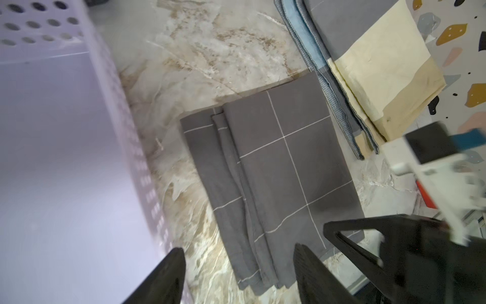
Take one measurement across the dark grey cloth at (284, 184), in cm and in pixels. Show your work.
True span: about 20.8 cm
Opposite edges: (213, 209), (346, 164)
Span in pixels = sqrt((346 - 213)^2 + (209 - 164)^2) = 140 px
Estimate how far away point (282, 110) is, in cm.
23.7
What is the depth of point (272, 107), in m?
0.233
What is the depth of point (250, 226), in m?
0.227
